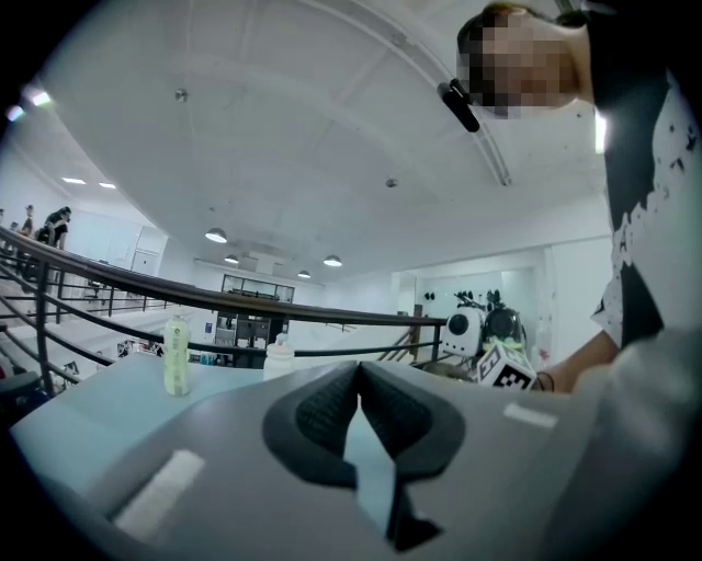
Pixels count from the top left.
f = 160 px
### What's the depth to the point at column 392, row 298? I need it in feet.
15.0

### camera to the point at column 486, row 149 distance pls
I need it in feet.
5.6

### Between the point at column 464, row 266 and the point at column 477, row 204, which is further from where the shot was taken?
point at column 464, row 266

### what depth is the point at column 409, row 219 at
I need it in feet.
13.2

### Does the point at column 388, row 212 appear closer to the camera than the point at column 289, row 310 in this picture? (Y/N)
N

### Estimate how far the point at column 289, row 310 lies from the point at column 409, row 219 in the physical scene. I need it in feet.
13.4

